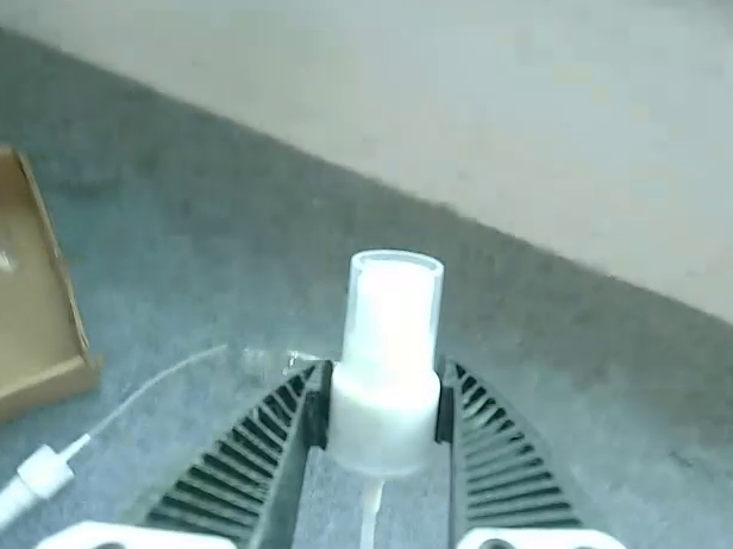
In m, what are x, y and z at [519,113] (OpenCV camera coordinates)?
(0.099, -0.104, 0.346)

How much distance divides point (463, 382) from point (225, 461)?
5.4cm

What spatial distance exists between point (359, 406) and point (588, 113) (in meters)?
0.285

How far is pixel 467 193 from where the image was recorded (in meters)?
0.417

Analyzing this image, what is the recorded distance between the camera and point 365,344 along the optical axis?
11.6 centimetres

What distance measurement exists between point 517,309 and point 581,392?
74 millimetres

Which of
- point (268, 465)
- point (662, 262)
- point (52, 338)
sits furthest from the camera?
point (662, 262)

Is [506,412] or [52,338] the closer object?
[506,412]

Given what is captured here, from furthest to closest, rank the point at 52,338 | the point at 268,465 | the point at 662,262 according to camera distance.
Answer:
the point at 662,262, the point at 52,338, the point at 268,465

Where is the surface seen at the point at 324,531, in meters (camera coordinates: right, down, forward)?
(-0.024, 0.148, 0.310)

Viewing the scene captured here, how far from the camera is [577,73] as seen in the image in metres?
0.309

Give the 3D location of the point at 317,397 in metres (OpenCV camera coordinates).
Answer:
(-0.011, 0.027, 0.117)

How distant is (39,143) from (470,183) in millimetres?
317

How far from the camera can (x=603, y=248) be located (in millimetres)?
419

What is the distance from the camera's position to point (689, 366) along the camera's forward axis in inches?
16.14

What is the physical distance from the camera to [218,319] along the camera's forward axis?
358mm

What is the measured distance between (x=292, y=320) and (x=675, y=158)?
0.268 m

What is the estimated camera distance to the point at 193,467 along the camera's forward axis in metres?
0.092

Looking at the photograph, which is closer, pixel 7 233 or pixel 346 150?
pixel 7 233

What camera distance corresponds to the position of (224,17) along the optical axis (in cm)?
36.2

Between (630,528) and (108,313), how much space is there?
362 millimetres

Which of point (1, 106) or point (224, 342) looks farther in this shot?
point (1, 106)

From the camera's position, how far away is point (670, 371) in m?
0.405
